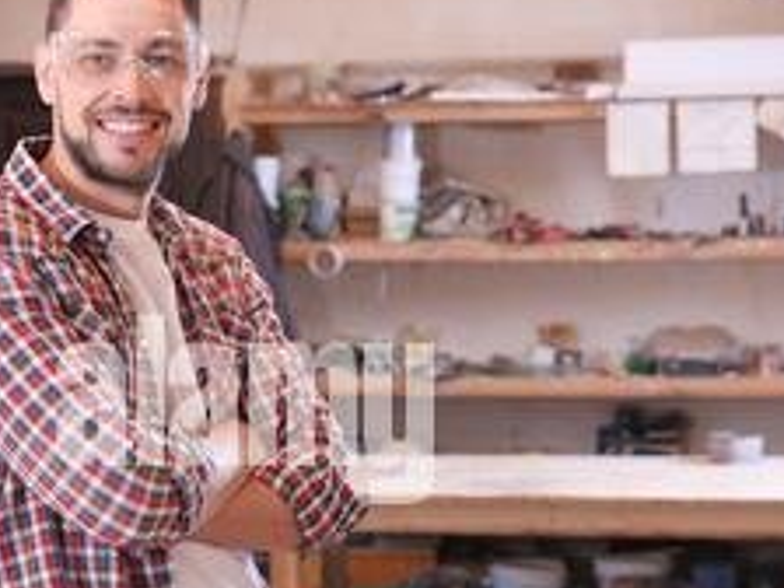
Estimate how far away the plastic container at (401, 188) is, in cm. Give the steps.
Opposite edges: (401, 120), (401, 242)
Physical span ≈ 32.8 cm
Span in pixels = 242 − 120 = 122 px
Focal length ≈ 2260 px
Depth = focal length × physical span / span in pixels = 2260 × 32.8 / 122 = 607.6 cm
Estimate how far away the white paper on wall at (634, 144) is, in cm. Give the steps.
Opposite edges: (638, 100), (638, 178)
Physical span ≈ 20.5 cm
Span in pixels = 178 − 100 = 78 px
Depth = focal length × physical span / span in pixels = 2260 × 20.5 / 78 = 594.0 cm
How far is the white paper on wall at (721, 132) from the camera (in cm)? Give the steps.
Opposite edges: (674, 136), (758, 136)
Physical span ≈ 22.0 cm
Span in pixels = 758 − 674 = 84 px
Depth = focal length × physical span / span in pixels = 2260 × 22.0 / 84 = 591.9 cm
